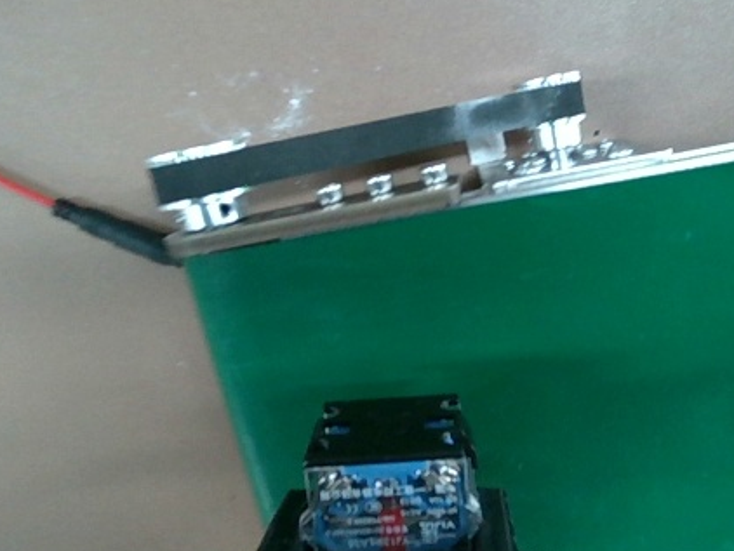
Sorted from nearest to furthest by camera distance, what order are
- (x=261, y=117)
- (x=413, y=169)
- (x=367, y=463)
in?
(x=367, y=463)
(x=413, y=169)
(x=261, y=117)

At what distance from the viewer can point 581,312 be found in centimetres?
17.8

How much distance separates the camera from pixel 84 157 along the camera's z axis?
9.97 inches

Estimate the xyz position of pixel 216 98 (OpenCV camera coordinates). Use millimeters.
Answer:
(-52, -62, 242)

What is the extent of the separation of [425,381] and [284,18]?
0.435 feet

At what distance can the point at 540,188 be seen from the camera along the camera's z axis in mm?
172

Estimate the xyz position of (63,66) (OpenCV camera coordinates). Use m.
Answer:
(-0.105, -0.073, 0.245)

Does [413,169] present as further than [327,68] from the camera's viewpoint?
No

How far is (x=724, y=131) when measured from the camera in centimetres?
22.4

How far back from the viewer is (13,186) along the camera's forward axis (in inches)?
10.19

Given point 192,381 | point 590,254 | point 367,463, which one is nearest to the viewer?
point 367,463

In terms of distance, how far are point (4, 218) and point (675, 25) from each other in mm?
250

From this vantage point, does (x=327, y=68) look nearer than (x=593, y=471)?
No

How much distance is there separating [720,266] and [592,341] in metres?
0.039

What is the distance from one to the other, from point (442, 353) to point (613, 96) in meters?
0.113

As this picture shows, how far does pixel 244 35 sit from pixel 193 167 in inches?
2.94

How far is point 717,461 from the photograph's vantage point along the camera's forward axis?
183mm

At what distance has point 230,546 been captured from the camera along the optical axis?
29.0cm

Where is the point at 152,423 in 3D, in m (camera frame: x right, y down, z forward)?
(-0.085, 0.059, 0.279)

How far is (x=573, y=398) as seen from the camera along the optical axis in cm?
18.4

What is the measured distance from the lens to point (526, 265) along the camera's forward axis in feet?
0.579

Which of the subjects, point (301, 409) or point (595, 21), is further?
point (595, 21)
